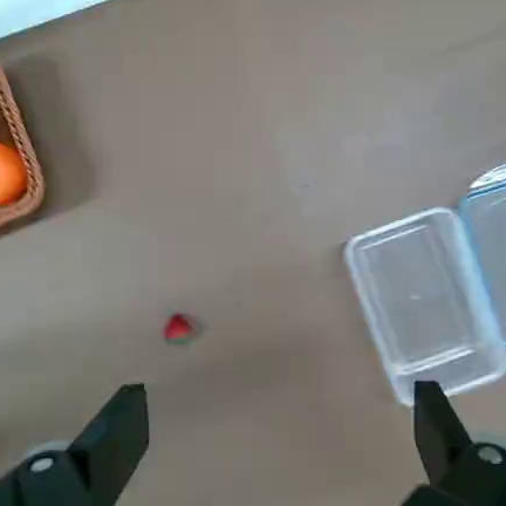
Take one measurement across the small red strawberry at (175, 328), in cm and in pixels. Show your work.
Actual size ≈ 3.6 cm
Opposite edges: (164, 328), (193, 328)
Apparent size = 193 - 164 = 29 px
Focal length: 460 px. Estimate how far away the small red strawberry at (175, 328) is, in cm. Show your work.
Distance = focal length × actual size / apparent size = 460 × 3.6 / 29 = 57.1 cm
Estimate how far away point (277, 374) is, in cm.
56.6
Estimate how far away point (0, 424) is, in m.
0.57
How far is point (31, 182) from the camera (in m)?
0.52
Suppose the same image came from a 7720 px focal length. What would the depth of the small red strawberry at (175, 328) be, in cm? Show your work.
Distance = focal length × actual size / apparent size = 7720 × 3.6 / 29 = 958.3 cm
